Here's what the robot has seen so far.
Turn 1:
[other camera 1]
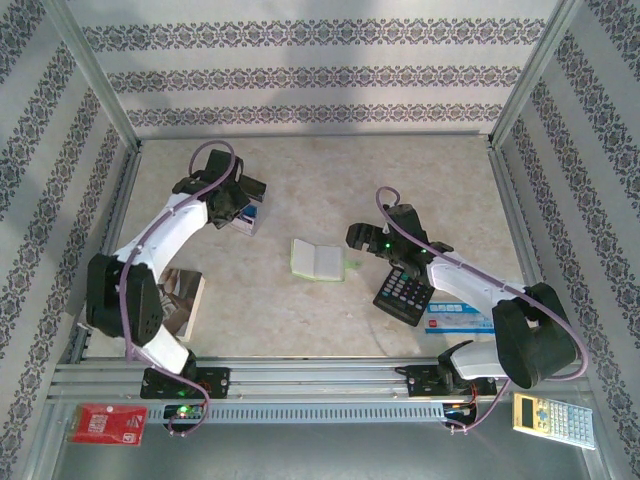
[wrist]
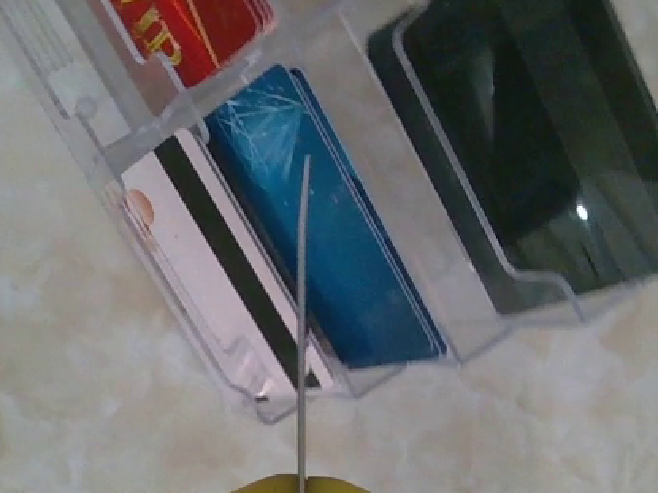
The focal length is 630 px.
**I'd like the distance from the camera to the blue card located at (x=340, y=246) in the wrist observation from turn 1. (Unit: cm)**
around 17.0 centimeters

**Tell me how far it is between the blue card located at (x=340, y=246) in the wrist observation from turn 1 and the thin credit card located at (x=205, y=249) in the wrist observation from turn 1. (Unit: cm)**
around 4.5 centimeters

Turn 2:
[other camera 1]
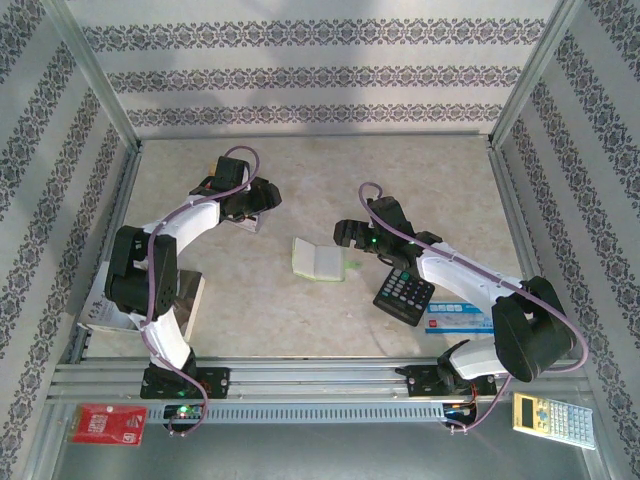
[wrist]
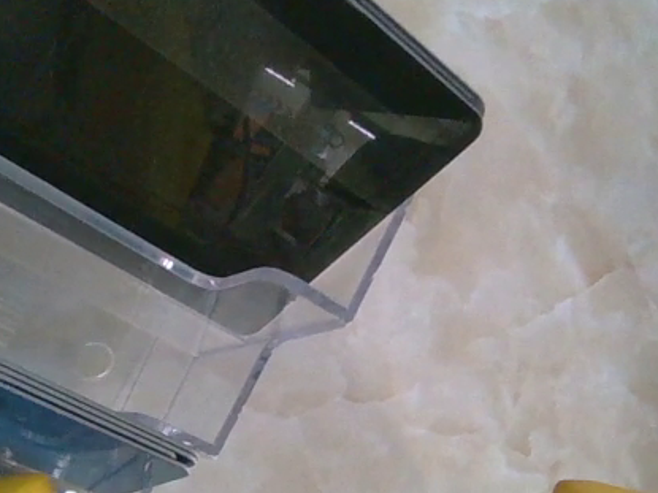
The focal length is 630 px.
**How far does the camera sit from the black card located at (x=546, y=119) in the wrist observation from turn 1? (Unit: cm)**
around 15.2 centimeters

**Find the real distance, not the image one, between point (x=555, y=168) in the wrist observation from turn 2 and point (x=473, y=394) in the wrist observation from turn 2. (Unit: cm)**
around 9.9 centimeters

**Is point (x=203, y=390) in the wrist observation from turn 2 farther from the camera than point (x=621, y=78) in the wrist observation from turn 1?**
yes

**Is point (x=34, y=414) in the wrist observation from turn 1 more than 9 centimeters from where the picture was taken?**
yes

